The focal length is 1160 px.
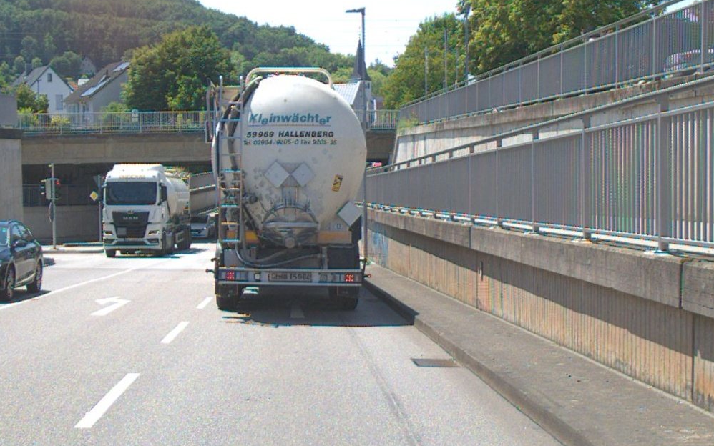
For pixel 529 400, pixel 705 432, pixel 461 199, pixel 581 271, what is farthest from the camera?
pixel 461 199

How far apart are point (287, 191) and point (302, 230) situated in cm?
65

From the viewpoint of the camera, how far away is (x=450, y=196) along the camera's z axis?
22155 mm

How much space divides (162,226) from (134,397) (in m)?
40.3

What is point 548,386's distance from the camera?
32.7 feet

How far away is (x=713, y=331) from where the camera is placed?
854 cm

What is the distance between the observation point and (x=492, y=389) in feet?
35.5

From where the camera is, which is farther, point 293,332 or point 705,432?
point 293,332

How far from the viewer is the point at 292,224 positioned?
17504mm

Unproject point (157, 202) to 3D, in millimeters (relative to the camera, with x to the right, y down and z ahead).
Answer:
(-8557, -830, 49363)

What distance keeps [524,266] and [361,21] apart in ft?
80.1

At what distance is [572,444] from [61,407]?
410 cm

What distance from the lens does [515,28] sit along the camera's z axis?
40.4m

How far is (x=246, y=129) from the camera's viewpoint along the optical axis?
17949mm

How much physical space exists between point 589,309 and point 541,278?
1986 mm

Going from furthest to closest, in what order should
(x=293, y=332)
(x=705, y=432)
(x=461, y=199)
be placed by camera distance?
(x=461, y=199), (x=293, y=332), (x=705, y=432)

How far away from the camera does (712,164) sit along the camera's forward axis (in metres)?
8.74

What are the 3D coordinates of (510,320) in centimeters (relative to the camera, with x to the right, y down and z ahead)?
(210, 128, 1597)

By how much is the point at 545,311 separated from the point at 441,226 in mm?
8301

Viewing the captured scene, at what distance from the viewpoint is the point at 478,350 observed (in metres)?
12.8

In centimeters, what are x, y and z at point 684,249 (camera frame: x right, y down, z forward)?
(291, 22, 1042)

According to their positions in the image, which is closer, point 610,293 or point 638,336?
point 638,336

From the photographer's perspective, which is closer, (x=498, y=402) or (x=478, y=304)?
(x=498, y=402)
